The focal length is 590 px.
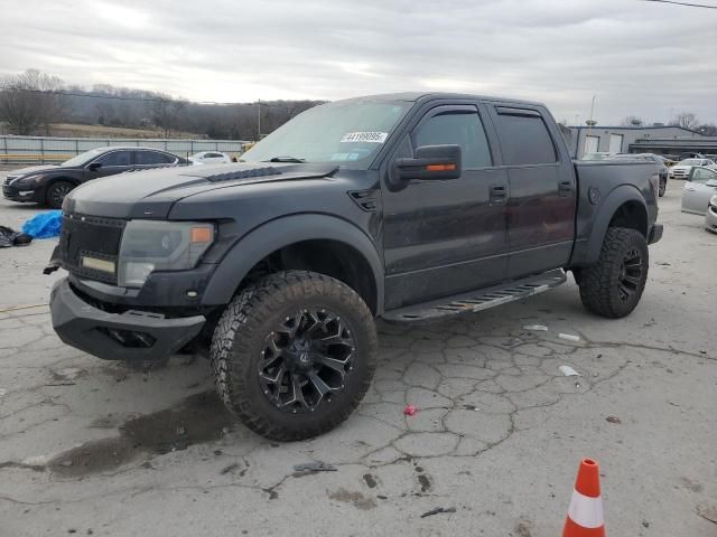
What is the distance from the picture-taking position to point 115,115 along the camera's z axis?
47594 millimetres

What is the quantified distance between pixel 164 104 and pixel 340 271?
151ft

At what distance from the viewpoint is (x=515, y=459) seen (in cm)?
302

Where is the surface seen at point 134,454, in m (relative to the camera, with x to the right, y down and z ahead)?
(-1.14, 0.95, 3.00)

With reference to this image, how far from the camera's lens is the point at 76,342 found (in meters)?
2.96

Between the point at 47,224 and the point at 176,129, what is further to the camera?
the point at 176,129

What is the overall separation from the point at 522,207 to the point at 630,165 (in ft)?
5.81

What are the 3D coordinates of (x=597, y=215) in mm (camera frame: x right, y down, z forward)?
(2082, -463, 5113)

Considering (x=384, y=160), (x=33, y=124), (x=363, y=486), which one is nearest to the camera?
(x=363, y=486)

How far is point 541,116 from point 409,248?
2.07 m

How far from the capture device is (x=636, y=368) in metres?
4.34

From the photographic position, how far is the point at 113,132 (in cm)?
4925

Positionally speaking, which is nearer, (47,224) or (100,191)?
(100,191)

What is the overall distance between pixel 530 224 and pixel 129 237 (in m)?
2.94

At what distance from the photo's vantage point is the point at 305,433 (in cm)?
312

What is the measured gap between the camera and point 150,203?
2.86m

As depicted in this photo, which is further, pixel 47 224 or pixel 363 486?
pixel 47 224

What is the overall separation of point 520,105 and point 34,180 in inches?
452

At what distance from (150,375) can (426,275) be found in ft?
6.48

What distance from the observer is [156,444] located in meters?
3.11

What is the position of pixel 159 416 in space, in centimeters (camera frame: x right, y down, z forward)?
(-116, 86, 342)

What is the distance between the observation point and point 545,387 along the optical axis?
13.0 ft

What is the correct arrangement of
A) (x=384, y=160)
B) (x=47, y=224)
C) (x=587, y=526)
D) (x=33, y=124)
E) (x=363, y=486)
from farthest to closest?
(x=33, y=124) > (x=47, y=224) > (x=384, y=160) > (x=363, y=486) > (x=587, y=526)
